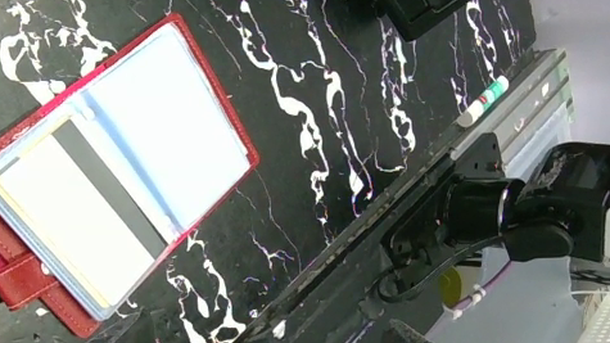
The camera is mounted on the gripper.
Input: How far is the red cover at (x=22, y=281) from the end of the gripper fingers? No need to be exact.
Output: approx. 6 in
